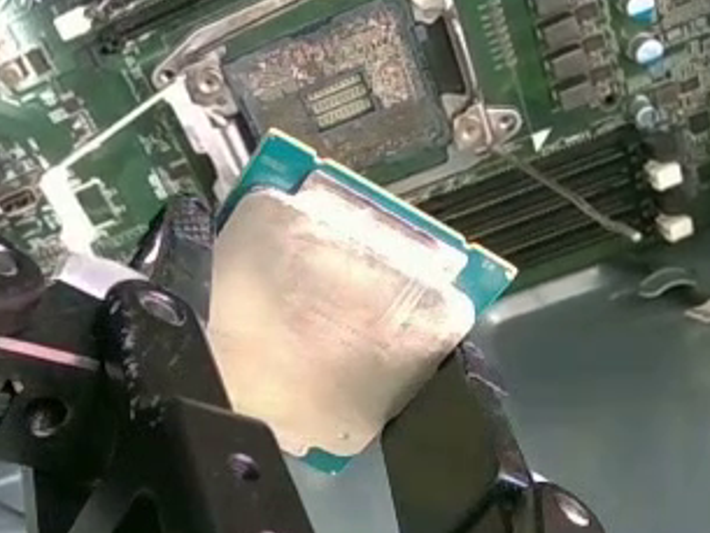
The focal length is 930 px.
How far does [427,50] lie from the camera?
0.295m

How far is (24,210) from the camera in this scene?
1.021 feet

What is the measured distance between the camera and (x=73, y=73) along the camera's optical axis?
29.2cm

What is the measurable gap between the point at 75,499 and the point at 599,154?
247mm

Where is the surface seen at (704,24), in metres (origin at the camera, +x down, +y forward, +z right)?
(-0.072, 0.300, 0.104)

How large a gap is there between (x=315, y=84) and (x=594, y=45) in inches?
3.38

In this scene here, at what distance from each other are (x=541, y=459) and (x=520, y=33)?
0.129 metres

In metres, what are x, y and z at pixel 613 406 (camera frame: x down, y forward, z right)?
(0.042, 0.283, 0.077)

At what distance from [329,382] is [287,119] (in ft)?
0.537

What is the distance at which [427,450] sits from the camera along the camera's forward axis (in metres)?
0.144

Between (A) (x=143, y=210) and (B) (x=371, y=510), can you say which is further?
(A) (x=143, y=210)

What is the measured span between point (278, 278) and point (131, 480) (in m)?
0.058

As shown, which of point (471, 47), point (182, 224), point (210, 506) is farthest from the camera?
point (471, 47)

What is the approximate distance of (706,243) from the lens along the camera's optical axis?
1.080 feet

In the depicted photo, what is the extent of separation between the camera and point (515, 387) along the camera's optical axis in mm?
306

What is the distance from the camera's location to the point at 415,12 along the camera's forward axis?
289mm

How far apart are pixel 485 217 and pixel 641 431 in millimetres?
91

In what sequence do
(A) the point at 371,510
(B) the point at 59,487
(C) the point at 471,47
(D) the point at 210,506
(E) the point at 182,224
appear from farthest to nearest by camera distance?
(C) the point at 471,47, (A) the point at 371,510, (E) the point at 182,224, (B) the point at 59,487, (D) the point at 210,506

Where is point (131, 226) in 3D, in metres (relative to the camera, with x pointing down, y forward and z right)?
(-0.014, 0.318, -0.078)

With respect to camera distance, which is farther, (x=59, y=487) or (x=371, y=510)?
(x=371, y=510)

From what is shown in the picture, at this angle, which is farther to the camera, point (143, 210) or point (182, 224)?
point (143, 210)

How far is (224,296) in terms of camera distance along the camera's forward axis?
0.469 ft

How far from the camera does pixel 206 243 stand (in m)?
0.135
